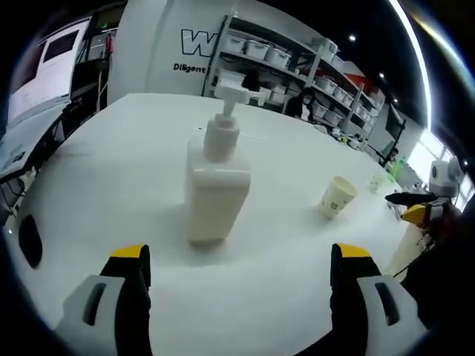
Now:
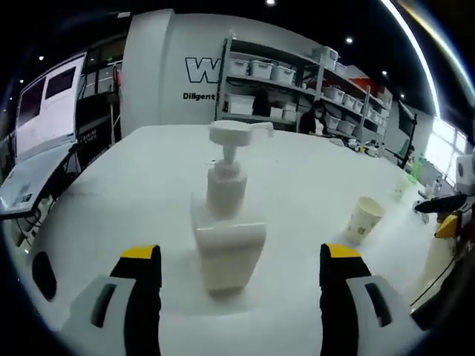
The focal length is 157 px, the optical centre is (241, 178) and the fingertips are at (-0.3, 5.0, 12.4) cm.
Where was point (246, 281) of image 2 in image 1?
[227, 232]
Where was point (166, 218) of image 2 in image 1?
[154, 176]
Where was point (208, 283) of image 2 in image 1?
[192, 233]
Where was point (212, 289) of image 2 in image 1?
[194, 240]
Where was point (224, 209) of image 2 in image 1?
[218, 154]
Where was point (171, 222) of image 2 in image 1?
[158, 180]
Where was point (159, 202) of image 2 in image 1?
[147, 161]
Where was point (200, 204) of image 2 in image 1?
[197, 149]
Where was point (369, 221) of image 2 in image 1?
[342, 198]
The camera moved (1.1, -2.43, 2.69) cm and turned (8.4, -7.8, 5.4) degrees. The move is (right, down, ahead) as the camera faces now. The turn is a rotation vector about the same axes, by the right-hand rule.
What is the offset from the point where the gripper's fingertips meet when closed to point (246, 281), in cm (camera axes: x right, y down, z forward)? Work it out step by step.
Match in image 1: (227, 232)
Lens distortion: too large to triangulate
Depth by eye ≈ 16.2 cm
Right of the camera ≈ 0.7 cm
Down from the camera ≈ 12.6 cm
From the fingertips = (right, down, depth) − fingertips = (0.7, 12.6, 16.2) − (-0.3, 5.0, 12.4) = (1.0, 7.6, 3.8) cm
Between the fingers? no
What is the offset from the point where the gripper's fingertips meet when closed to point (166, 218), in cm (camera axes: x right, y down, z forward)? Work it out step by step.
Match in image 1: (154, 176)
Lens distortion: too large to triangulate
Depth by eye ≈ 27.1 cm
Right of the camera ≈ -14.4 cm
Down from the camera ≈ 7.7 cm
From the fingertips = (right, down, depth) − fingertips = (-14.4, 7.7, 27.1) − (-0.3, 5.0, 12.4) = (-14.1, 2.7, 14.7) cm
Between the fingers? no
